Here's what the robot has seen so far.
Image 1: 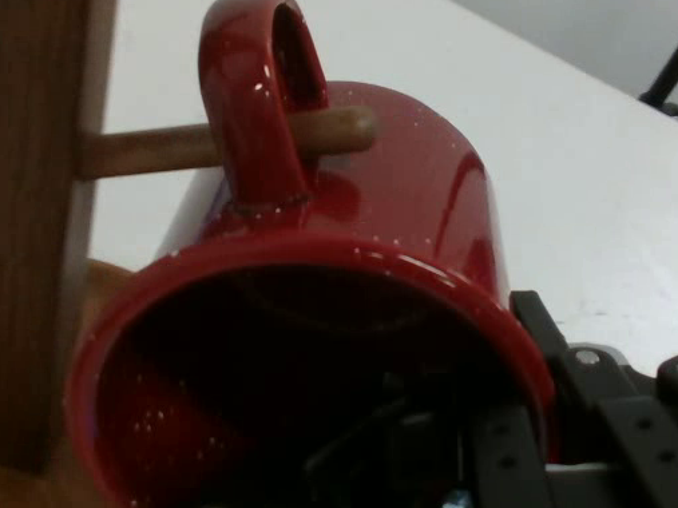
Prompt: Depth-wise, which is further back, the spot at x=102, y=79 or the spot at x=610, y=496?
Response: The spot at x=102, y=79.

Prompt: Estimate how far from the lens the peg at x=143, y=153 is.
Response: Roughly 172 millimetres.

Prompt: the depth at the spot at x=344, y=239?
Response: Roughly 128 millimetres.

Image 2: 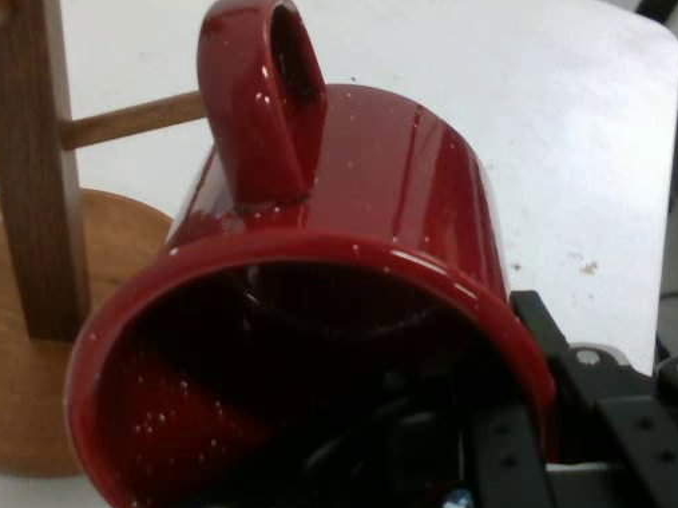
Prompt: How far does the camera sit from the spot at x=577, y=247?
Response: Roughly 489 millimetres.

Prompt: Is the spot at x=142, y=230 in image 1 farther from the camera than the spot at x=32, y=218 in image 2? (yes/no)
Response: Yes.

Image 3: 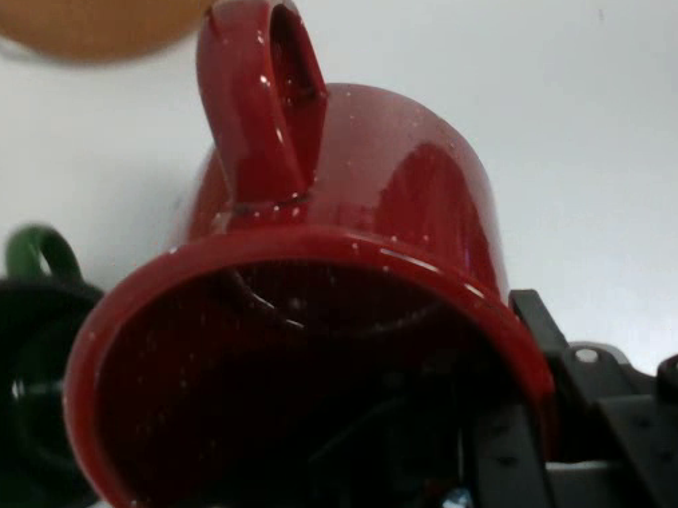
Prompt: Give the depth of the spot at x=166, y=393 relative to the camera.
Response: Roughly 188 millimetres.

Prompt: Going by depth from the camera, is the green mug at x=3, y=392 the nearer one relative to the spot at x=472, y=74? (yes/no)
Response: Yes.

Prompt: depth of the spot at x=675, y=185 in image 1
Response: Roughly 514 millimetres.

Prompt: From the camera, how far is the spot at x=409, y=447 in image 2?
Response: Roughly 137 millimetres.

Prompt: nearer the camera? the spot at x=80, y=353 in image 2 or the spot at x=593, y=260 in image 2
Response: The spot at x=80, y=353 in image 2.

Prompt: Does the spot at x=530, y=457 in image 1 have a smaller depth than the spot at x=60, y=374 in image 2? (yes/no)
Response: Yes.

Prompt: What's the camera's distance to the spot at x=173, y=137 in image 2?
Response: Roughly 475 millimetres.

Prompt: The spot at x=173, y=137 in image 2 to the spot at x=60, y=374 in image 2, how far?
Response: Roughly 168 millimetres.

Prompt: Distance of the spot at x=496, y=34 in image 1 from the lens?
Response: Roughly 576 millimetres.

